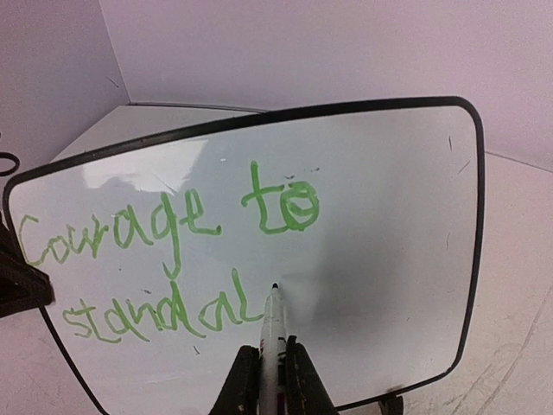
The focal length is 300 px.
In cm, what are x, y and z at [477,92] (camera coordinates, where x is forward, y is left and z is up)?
(38.3, -34.2, 19.3)

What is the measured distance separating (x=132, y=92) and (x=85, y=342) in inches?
29.92

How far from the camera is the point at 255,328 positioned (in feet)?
0.52

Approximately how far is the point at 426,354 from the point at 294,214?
140mm

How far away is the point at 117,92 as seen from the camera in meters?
0.73

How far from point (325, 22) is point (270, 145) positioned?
41.1 cm

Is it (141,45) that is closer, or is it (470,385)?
(470,385)

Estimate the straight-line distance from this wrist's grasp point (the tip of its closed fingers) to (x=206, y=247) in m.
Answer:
0.07

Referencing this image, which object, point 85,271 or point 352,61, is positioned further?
point 352,61

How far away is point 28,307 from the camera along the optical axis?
0.475 ft

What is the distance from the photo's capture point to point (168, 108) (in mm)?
616

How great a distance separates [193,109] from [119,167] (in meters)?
0.50

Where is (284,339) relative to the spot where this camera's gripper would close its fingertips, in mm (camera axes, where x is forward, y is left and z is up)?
(2, -3, 7)

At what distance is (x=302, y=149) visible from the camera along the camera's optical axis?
0.14m

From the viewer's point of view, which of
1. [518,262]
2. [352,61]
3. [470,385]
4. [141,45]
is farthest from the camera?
[141,45]

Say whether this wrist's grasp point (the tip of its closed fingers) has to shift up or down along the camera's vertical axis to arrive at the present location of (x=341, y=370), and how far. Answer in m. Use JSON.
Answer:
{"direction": "down", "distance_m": 0.052}

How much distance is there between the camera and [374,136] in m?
0.14

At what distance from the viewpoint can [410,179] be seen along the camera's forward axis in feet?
0.47

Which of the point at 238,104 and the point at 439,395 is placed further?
the point at 238,104

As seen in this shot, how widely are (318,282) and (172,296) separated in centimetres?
8.0

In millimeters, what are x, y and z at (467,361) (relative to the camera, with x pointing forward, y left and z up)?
(209, -182, -140)

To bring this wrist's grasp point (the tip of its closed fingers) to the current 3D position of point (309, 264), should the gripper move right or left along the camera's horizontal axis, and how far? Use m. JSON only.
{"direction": "right", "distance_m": 0.018}

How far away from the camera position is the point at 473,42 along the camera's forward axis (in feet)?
1.09

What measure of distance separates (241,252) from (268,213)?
2.4 centimetres

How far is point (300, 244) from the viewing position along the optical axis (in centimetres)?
14.8

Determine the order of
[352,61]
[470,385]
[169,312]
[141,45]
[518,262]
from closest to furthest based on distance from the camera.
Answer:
[169,312], [470,385], [518,262], [352,61], [141,45]

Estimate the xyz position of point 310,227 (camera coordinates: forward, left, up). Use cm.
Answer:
(14.6, -2.0, -0.9)
